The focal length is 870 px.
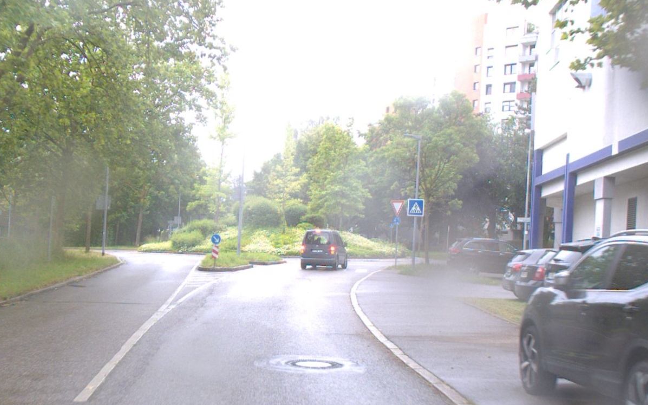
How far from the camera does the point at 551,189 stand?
146 ft

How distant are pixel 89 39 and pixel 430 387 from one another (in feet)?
55.1

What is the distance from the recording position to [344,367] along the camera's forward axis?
433 inches

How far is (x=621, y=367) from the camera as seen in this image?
19.3ft

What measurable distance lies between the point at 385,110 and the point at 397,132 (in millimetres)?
8790

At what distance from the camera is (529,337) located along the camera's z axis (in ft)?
30.8

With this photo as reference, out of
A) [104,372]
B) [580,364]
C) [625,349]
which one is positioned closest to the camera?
[625,349]

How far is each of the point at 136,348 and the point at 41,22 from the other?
16.2 ft

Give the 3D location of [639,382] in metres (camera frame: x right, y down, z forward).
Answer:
(2.11, 1.15, 6.00)

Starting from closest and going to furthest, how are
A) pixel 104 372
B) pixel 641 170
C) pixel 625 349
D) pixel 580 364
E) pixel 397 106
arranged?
pixel 625 349 → pixel 580 364 → pixel 104 372 → pixel 641 170 → pixel 397 106

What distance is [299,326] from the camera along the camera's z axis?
51.5 ft

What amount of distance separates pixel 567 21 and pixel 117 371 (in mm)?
8104

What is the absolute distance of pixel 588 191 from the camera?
43.0m

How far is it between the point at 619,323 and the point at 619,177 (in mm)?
31773

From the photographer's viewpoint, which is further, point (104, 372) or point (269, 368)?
point (269, 368)

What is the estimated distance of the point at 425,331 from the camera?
596 inches

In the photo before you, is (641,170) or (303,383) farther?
(641,170)

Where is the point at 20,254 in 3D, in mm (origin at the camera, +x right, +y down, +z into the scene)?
(-10407, 1699, 29285)

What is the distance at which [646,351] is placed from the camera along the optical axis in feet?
21.8

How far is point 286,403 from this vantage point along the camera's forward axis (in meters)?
8.28

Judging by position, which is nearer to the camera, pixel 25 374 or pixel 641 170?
pixel 25 374

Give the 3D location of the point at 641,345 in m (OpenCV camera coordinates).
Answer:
(2.10, 0.91, 5.95)

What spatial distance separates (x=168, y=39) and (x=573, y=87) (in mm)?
24158
